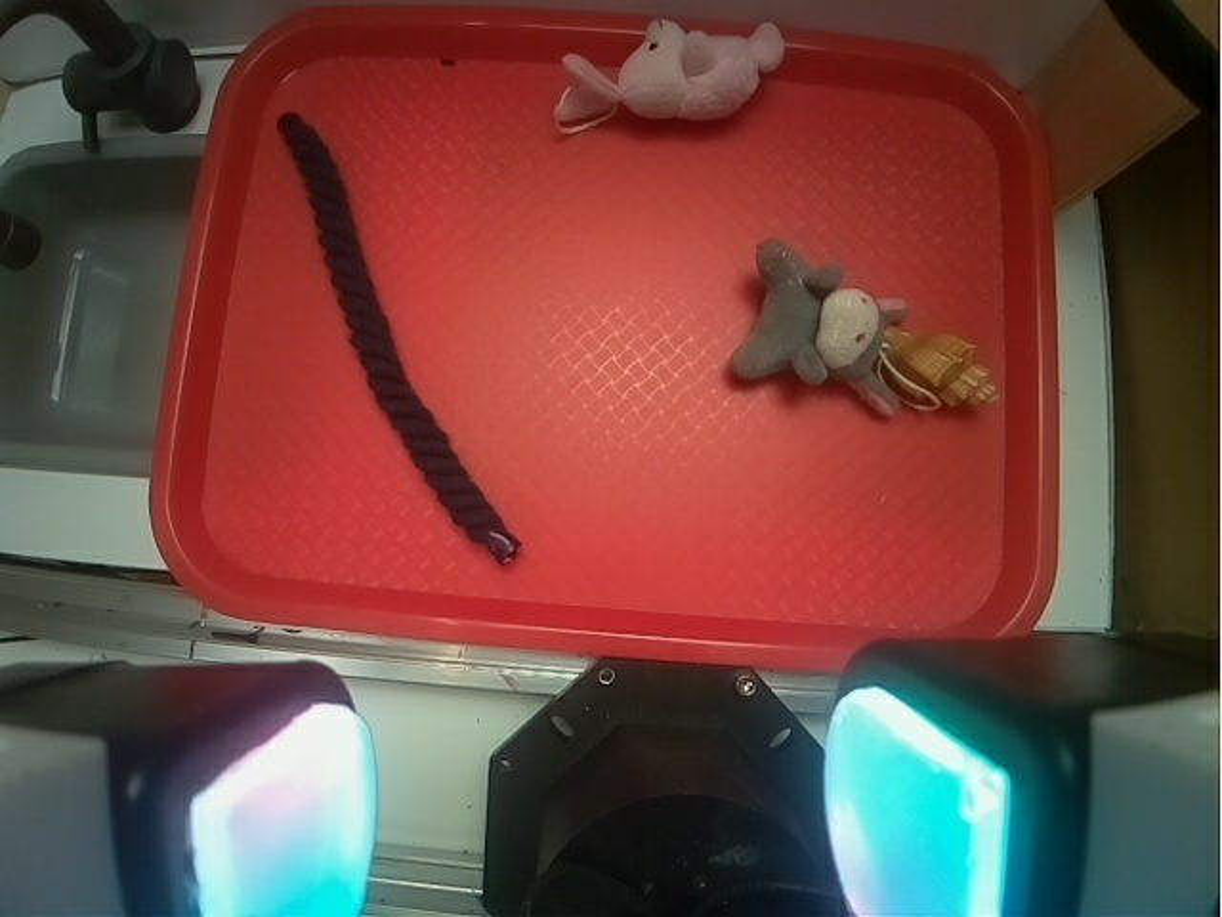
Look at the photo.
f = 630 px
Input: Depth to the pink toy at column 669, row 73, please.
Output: It's about 27.9cm away.
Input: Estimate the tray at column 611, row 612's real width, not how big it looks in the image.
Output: Maybe 25.7cm.
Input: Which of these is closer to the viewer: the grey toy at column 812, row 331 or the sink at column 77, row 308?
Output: The grey toy, it seems.
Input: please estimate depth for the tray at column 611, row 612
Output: Looks like 28.5cm.
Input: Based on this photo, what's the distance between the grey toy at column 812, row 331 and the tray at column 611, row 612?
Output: My estimate is 15.3cm.
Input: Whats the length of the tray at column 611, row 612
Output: Somewhere around 41.8cm.
